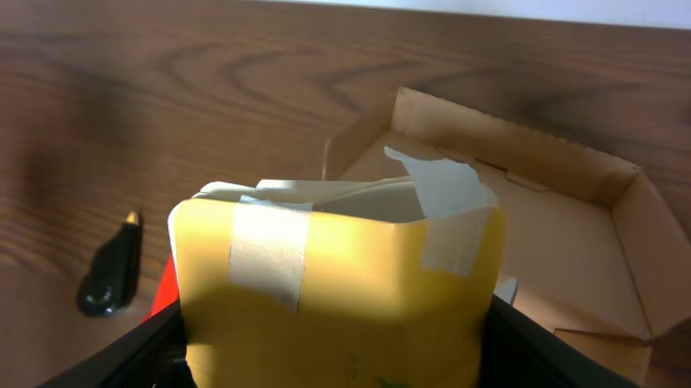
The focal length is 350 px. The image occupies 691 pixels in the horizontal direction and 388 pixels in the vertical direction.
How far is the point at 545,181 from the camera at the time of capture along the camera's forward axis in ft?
0.941

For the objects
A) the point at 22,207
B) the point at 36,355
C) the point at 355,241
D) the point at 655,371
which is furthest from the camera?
the point at 22,207

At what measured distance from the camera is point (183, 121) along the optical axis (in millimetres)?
380

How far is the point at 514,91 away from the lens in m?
0.338

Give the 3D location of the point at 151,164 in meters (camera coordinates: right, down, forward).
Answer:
(-0.202, -0.030, 0.369)

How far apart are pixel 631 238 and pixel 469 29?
251 mm

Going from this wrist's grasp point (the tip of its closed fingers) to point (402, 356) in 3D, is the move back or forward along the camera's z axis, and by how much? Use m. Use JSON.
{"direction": "back", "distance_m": 0.020}

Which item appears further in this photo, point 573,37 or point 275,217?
point 573,37

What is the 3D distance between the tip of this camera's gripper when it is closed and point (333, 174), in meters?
0.149

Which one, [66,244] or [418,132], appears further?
[66,244]

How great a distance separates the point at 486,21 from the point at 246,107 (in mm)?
270

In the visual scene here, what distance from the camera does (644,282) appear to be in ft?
0.662

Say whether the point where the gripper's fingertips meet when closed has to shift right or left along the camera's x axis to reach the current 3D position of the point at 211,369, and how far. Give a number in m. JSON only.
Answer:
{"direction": "left", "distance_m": 0.032}

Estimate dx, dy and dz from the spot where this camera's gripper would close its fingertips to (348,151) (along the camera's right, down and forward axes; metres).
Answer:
(0.004, -0.065, 0.164)

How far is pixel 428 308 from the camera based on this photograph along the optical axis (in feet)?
0.245

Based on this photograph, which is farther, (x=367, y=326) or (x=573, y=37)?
(x=573, y=37)

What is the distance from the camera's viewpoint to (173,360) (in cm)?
7.6

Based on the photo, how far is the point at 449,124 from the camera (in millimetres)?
302

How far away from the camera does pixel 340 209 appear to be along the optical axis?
74 millimetres

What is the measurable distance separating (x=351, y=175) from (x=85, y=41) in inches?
16.64

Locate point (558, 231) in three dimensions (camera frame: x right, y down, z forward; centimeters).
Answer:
(14.8, 2.6, 23.7)

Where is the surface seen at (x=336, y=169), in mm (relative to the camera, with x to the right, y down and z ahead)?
(-4, -16, 241)

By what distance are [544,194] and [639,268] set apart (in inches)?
3.24

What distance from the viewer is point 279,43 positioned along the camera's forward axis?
395 mm

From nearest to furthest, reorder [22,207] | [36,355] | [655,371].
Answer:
[655,371]
[36,355]
[22,207]

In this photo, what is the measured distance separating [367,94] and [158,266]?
0.267 m
